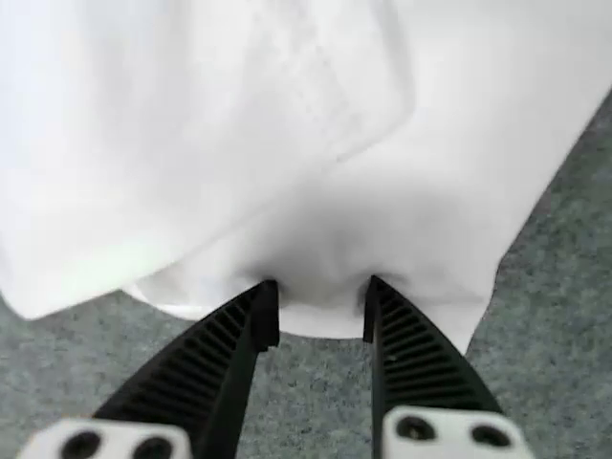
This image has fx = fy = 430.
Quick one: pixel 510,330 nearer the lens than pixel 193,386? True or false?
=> false
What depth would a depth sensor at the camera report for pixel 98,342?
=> 134 millimeters
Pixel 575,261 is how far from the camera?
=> 130 millimeters
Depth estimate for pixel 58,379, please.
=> 141 millimeters
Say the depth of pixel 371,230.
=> 125 millimeters
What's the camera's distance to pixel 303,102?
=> 108 millimeters
